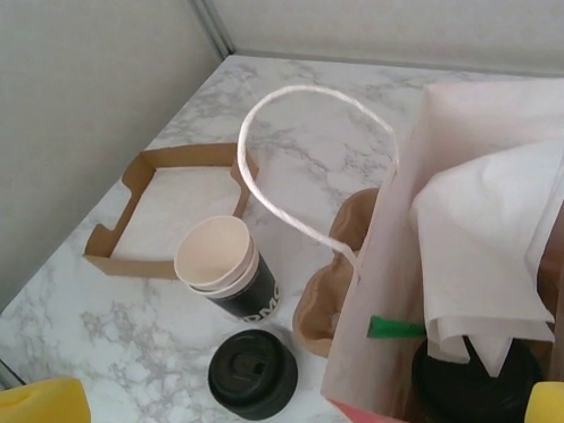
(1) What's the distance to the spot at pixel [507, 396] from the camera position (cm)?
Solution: In this image, the depth of the spot at pixel [507, 396] is roughly 27.6cm.
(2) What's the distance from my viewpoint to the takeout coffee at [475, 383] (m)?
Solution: In camera coordinates, the takeout coffee at [475, 383] has a depth of 0.288m.
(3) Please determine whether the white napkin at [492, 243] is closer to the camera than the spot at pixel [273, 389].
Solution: Yep
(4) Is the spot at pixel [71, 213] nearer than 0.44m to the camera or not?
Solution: Nope
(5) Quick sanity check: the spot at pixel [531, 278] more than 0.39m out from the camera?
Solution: Nope
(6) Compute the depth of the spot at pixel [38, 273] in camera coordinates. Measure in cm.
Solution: Measured from the camera, the spot at pixel [38, 273] is 76.4cm away.
